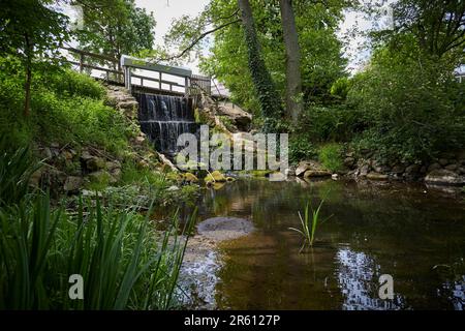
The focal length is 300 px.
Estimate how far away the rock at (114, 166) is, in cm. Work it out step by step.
Edge pixels: (105, 166), (120, 164)
Physical size ≈ 30.9 cm
Size in the image = sqrt((120 - 105)^2 + (166 - 164)^2) = 15 px
Distance from the camera = focal length * physical size / size in the image = 300 * 30.9 / 15 = 618.0 cm
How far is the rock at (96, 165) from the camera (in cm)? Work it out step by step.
Edge pixels: (85, 164), (105, 164)
Physical size ≈ 37.6 cm
Size in the image = 105 - 85 = 20 px
Distance from the camera = focal length * physical size / size in the image = 300 * 37.6 / 20 = 564.0 cm
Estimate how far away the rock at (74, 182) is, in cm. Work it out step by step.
Edge pixels: (63, 184), (81, 184)
Physical size ≈ 29.5 cm
Size in the image = 81 - 63 = 18 px
Distance from the camera = focal length * physical size / size in the image = 300 * 29.5 / 18 = 491.7 cm
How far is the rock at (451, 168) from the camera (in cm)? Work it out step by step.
Edge pixels: (444, 167), (457, 168)
Physical size ≈ 33.3 cm
Size in the image = sqrt((457 - 444)^2 + (168 - 167)^2) = 13 px
Distance from the camera = focal length * physical size / size in the image = 300 * 33.3 / 13 = 768.5 cm
